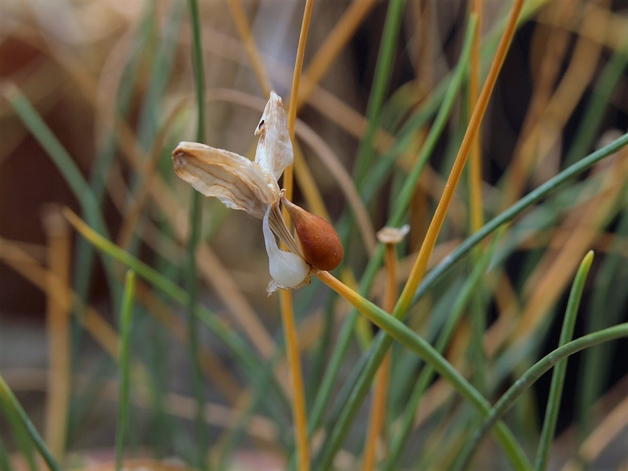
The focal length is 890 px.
Q: The dried seed pod seen at column 316, row 238 — depth? Report lengths in cm.
A: 8.4 centimeters
Q: How much distance separates the camera from the veined dried petal seen at column 226, row 177? Report lengths in cm.
A: 8.2 centimeters
Q: Looking at this photo, what's the depth of the dried flower seen at column 259, row 193? Report lengths in cm.
A: 8.3 centimeters
Q: What depth would a depth sensor at the camera report for the spot at pixel column 322, row 254? Report lengths in cm.
A: 8.4 centimeters
Q: Length of the straight line joining the dried seed pod seen at column 316, row 238 and the dried flower seen at column 259, row 193? Report lengths in cm.
A: 0.7 centimeters
Q: Estimate depth: the spot at pixel column 281, row 139. Report lengths in cm.
A: 8.5 centimeters
